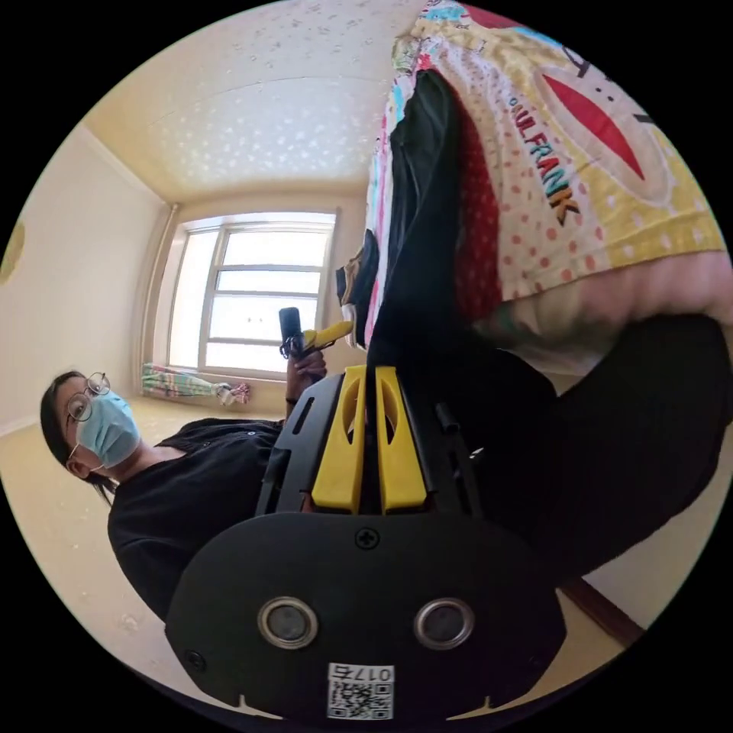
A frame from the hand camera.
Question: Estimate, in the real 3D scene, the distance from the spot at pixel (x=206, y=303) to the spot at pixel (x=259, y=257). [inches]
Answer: about 32.5 in

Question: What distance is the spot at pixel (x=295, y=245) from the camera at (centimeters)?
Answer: about 211.5 cm

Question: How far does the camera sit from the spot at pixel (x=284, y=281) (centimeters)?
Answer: about 213.4 cm

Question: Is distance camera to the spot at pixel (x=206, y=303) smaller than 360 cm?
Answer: yes

